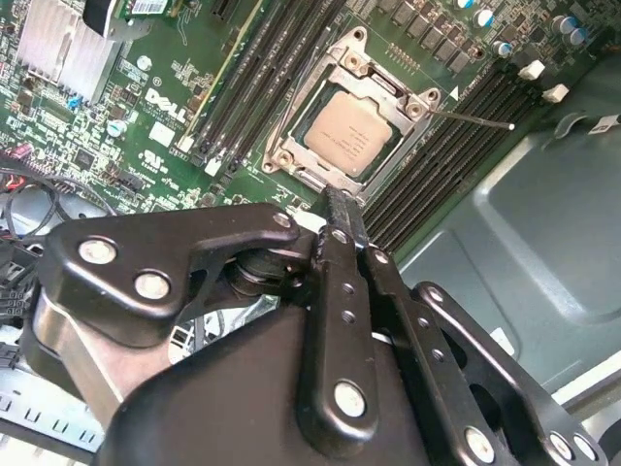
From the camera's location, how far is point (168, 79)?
231mm

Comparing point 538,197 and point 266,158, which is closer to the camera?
point 538,197

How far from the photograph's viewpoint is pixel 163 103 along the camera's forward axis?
23.8 cm

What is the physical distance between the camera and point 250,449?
55mm

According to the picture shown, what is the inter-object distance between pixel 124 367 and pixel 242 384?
0.020 meters

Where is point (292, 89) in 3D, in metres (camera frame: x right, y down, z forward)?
(-0.010, -0.085, 0.231)

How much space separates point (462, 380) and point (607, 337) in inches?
3.84

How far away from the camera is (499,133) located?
24.0 cm

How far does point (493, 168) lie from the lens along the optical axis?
25.5cm

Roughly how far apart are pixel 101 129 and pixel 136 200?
5.2cm

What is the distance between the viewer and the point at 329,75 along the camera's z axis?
0.224 meters

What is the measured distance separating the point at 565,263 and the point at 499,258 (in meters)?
0.037

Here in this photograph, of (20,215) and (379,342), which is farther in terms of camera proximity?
(20,215)

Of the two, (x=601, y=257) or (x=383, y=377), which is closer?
(x=383, y=377)

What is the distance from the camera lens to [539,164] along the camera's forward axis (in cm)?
22.6

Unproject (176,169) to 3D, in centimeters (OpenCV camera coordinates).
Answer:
(-9.0, -4.2, 25.9)

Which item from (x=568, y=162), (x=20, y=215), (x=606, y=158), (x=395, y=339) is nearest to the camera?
(x=395, y=339)

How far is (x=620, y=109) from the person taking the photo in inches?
7.57

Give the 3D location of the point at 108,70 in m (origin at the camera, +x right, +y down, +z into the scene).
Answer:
(-0.119, -0.095, 0.224)

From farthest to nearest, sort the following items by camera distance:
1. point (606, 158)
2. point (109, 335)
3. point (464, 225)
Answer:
1. point (464, 225)
2. point (606, 158)
3. point (109, 335)

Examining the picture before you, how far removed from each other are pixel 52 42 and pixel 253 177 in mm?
135

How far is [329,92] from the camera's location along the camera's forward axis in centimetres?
22.8

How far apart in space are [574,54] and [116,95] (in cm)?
27.3
